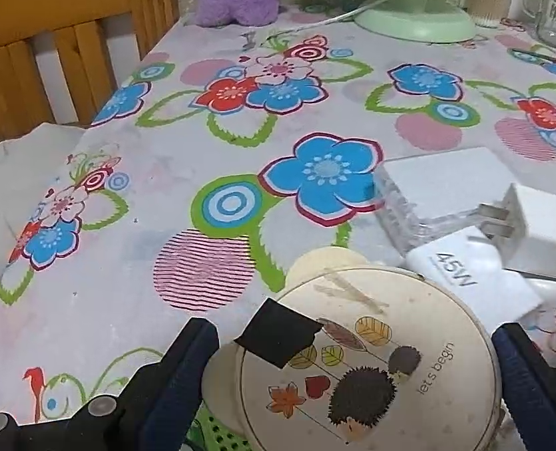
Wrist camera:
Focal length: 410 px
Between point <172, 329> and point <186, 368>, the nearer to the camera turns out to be point <186, 368>.
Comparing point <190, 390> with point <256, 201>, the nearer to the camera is point <190, 390>.
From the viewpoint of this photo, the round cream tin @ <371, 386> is 10.1 cm away.
